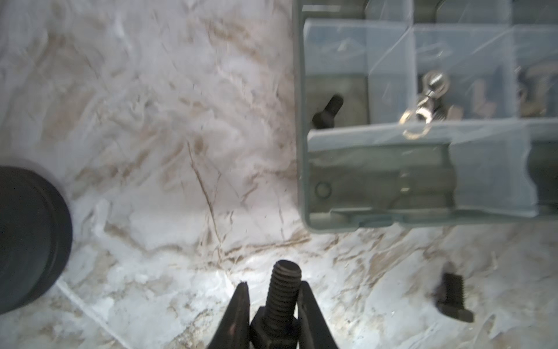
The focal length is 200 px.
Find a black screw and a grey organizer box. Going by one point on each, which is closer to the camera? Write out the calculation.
Black screw: pixel (282, 293), depth ≈ 8.3 cm
Grey organizer box: pixel (477, 170), depth ≈ 16.0 cm
Comparison: 8.3 < 16.0
Closer: black screw
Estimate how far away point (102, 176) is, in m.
0.173
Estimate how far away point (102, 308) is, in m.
0.167
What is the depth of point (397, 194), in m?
0.184
